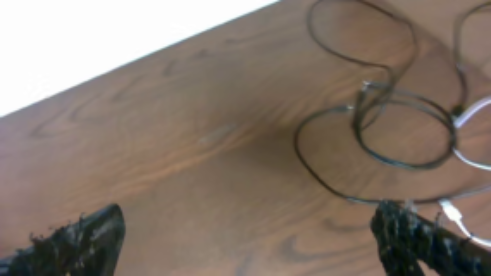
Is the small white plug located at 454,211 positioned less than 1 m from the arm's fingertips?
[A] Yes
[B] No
A
